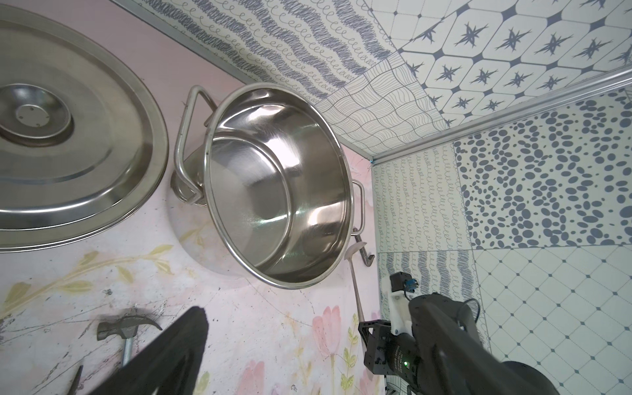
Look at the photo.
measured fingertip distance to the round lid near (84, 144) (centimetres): 34.8
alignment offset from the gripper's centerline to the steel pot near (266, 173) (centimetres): left: 9.7 / down: 9.3
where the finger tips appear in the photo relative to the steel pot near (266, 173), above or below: below
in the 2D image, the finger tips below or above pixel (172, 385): above
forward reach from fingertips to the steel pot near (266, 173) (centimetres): 38.0
